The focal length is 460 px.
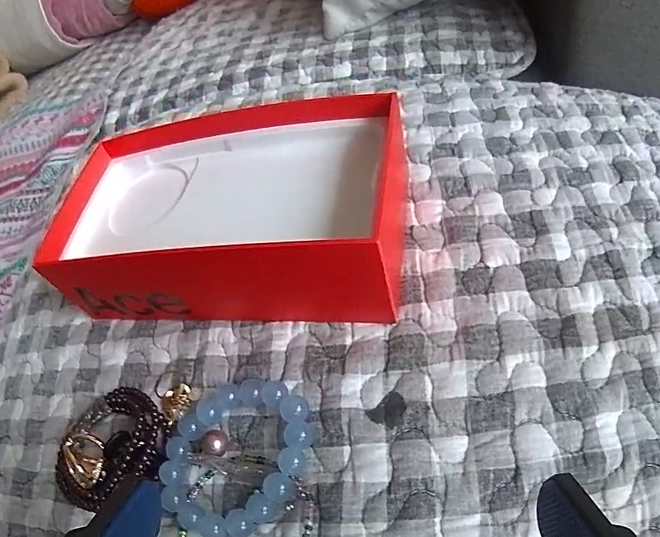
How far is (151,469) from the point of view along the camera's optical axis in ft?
0.581

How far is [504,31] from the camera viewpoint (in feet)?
1.203

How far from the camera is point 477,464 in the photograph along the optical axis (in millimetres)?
154

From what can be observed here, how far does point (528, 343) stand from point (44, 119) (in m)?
0.686

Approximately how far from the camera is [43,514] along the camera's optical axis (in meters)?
0.177

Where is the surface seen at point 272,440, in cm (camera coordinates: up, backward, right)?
(-7.1, -18.1, -2.5)

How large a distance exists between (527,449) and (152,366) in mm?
181

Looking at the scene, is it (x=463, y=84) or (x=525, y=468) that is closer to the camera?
(x=525, y=468)

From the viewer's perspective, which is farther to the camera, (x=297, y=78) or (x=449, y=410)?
(x=297, y=78)

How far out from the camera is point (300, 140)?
0.745 feet

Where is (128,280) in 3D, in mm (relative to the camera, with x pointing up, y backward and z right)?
(-3, -203, -95)

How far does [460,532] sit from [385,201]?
0.414ft

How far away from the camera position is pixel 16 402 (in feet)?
0.745

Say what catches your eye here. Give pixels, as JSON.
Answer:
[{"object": "dark red bead string", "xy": [120, 412]}, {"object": "light blue bead bracelet", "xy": [236, 461]}]

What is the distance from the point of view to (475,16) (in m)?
0.390

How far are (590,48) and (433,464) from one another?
1.066 ft

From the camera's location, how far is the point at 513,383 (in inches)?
6.76

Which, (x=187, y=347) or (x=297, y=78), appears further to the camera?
(x=297, y=78)
